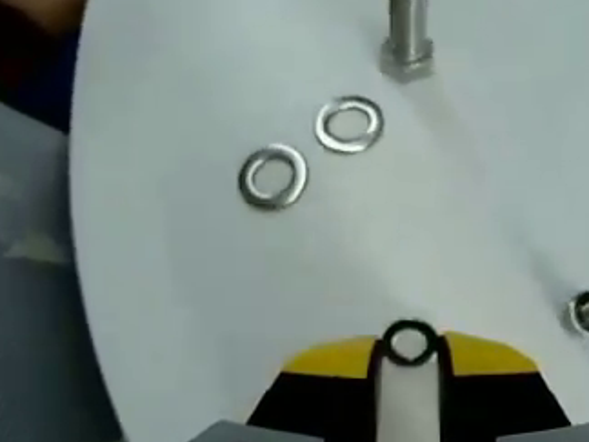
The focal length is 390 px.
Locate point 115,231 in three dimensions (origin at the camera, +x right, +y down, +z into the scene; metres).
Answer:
(-0.106, 0.009, 0.209)

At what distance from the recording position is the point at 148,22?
291mm

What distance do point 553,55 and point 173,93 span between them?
24.9cm

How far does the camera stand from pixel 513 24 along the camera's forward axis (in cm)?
19.9

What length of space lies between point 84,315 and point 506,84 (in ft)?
0.932

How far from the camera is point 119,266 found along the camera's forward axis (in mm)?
200

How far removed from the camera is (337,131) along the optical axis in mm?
197

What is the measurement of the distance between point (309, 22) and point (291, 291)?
0.178 m

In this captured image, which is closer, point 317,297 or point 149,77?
point 317,297

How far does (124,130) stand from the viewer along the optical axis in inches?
9.47

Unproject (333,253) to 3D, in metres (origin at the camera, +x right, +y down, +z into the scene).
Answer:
(0.017, 0.015, 0.172)

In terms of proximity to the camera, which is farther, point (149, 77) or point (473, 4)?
point (149, 77)

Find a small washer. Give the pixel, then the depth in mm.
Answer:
(411,346), 148 mm

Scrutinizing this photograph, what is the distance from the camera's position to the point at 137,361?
0.177 meters

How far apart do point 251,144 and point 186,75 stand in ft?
0.282

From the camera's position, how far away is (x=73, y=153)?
0.813ft

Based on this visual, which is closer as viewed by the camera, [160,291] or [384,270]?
[384,270]

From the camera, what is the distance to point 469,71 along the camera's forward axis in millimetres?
191
